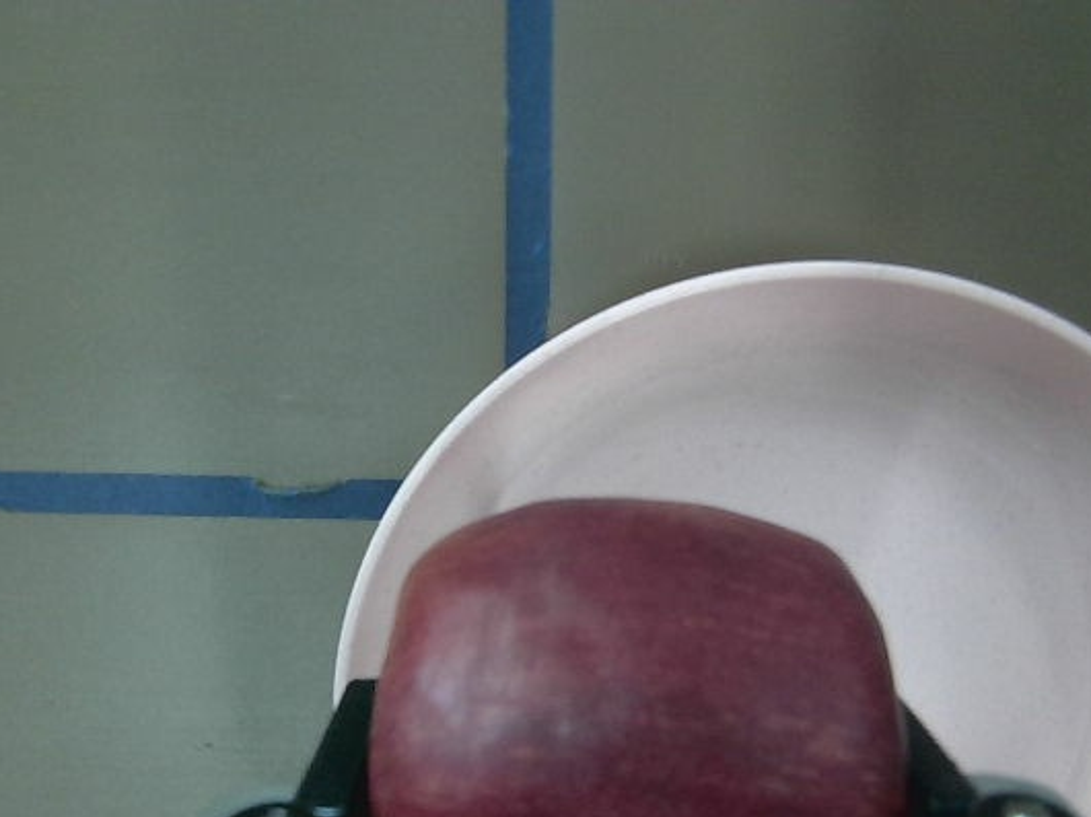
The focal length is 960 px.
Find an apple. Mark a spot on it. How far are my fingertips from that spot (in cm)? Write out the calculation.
Where the fingertips would meet: at (613, 724), depth ~ 15.9 cm
Apple: at (639, 766), depth ~ 11.1 cm
Ahead = object depth - fingertip depth = 11.1 - 15.9 = -4.8 cm
Right of the fingertips ~ -0.1 cm
Down from the fingertips ~ -0.7 cm
Distance = sqrt(ahead**2 + right**2 + down**2) = sqrt((-4.8)**2 + (-0.1)**2 + (-0.7)**2) = 4.9 cm
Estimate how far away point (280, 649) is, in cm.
23.5
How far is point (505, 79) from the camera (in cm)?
20.6
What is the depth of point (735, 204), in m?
0.209
